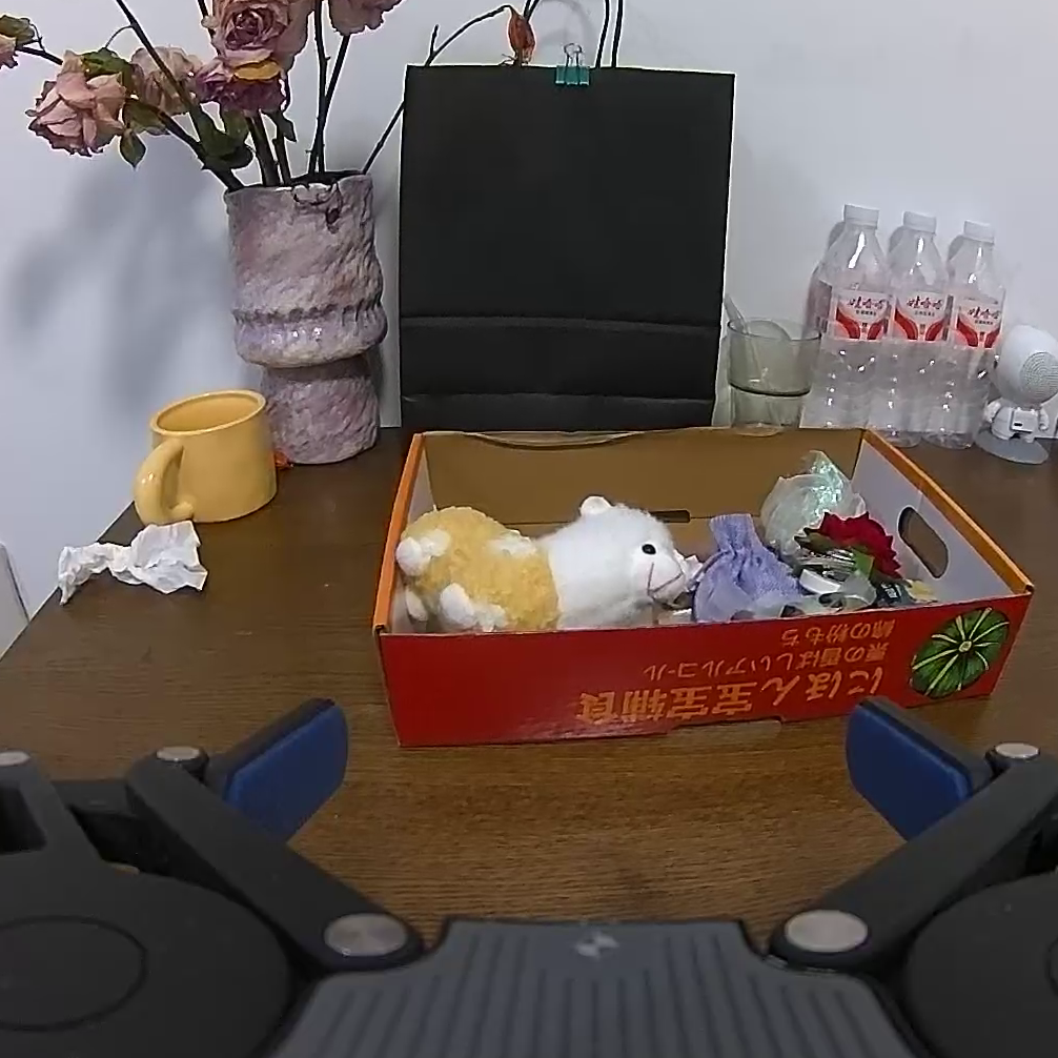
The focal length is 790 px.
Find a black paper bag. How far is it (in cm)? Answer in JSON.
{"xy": [558, 218], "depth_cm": 56.7}
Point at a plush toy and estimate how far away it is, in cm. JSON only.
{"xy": [605, 569], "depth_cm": 35.6}
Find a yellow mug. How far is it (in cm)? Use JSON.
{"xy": [208, 469], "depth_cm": 53.0}
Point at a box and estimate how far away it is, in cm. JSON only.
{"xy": [576, 683], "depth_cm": 34.7}
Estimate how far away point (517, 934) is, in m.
0.059
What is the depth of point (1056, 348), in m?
0.673
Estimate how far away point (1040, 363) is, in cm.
67.3
